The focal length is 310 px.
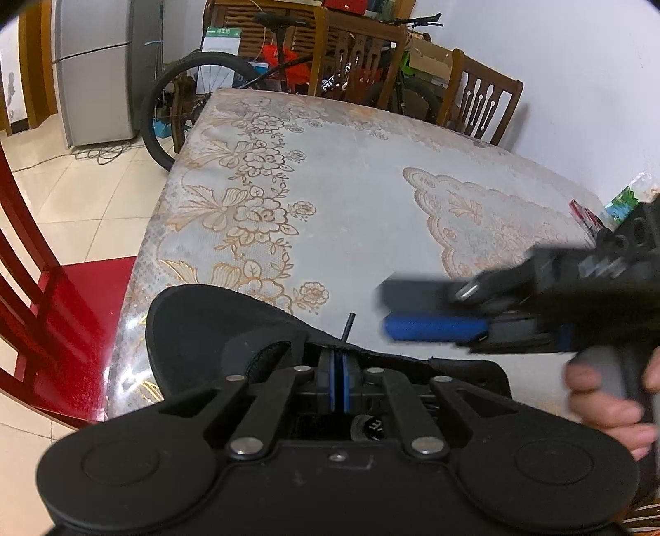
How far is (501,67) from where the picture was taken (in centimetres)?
118.8

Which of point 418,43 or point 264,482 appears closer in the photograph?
point 264,482

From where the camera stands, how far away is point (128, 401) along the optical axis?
0.176 meters

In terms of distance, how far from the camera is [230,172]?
0.349 m

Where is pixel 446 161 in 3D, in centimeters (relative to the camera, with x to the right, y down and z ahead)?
(20.4, -22.8, 52.4)

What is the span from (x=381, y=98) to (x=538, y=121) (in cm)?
75.3

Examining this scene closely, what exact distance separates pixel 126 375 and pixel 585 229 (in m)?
0.905

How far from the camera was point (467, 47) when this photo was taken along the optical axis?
1373 millimetres

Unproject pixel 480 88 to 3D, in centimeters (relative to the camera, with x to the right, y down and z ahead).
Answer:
(60.9, -82.8, 102.2)

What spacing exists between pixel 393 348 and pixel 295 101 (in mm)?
508

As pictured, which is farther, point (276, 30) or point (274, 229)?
point (276, 30)

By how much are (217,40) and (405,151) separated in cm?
142.6

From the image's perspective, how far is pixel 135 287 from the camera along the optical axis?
9.04 inches

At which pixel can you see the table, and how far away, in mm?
[371,198], 383 mm

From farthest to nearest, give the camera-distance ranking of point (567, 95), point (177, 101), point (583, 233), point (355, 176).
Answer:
1. point (177, 101)
2. point (567, 95)
3. point (583, 233)
4. point (355, 176)

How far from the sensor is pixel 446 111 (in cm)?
107.2

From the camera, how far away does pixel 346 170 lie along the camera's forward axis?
40.9cm

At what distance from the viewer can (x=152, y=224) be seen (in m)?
0.272
